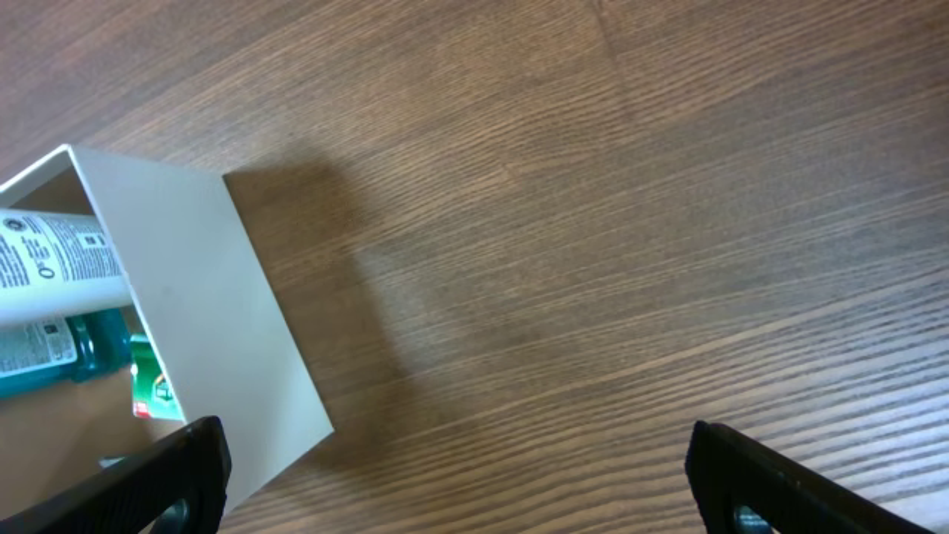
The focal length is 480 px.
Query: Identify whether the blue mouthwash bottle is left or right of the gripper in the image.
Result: left
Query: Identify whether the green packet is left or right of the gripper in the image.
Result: left
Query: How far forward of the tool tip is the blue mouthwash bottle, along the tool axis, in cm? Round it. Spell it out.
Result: seventeen centimetres
